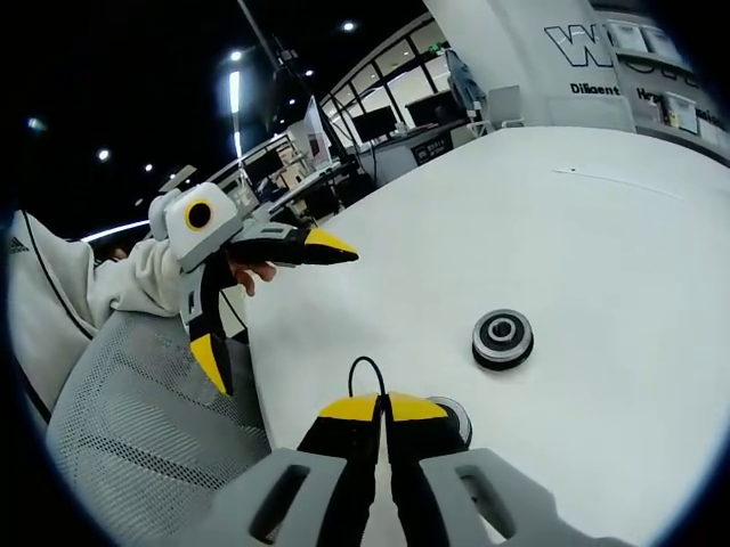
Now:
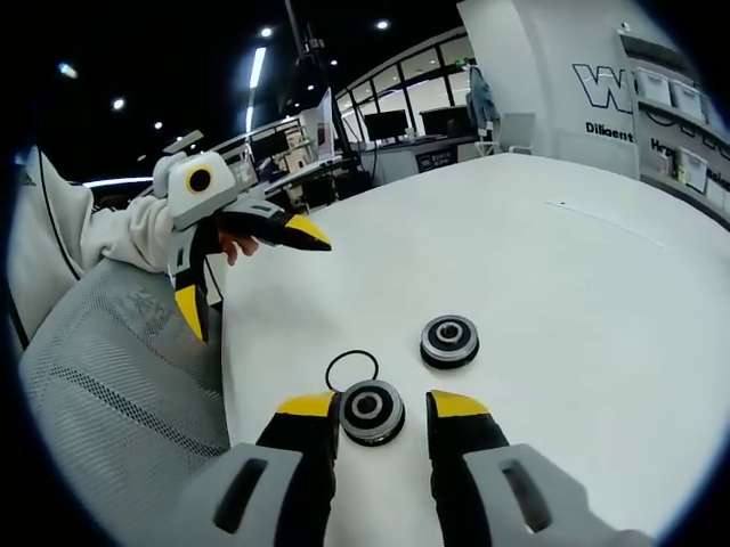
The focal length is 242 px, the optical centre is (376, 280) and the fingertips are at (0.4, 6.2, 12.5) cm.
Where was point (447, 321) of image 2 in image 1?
[498, 318]
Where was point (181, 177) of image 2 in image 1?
[179, 215]
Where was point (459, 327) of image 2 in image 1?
[511, 323]
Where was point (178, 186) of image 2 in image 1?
[177, 225]
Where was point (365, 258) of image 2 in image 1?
[391, 261]
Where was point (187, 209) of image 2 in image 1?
[192, 247]
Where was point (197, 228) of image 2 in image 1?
[206, 267]
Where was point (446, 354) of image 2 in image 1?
[501, 355]
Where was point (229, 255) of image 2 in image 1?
[246, 286]
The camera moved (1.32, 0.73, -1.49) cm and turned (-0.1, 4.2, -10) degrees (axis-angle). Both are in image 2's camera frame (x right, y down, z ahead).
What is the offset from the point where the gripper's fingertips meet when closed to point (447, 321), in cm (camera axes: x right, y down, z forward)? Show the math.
Same point in image 1: (498, 318)
Lens distortion: too large to triangulate
Depth ≈ 17.3 cm
Right of the camera ≈ 5.3 cm
Down from the camera ≈ 3.1 cm
Offset = (right, down, depth) - fingertips = (5.3, 3.1, 17.3) - (0.4, 6.2, 12.5) = (4.9, -3.1, 4.8) cm
Between the fingers? no
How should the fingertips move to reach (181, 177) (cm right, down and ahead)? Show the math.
Same point in image 1: (179, 215)
Lens distortion: too large to triangulate
Depth ≈ 15.0 cm
Right of the camera ≈ -17.6 cm
Down from the camera ≈ -9.3 cm
Offset = (right, down, depth) - fingertips = (-17.6, -9.3, 15.0) - (0.4, 6.2, 12.5) = (-18.0, -15.5, 2.5) cm
Between the fingers? no
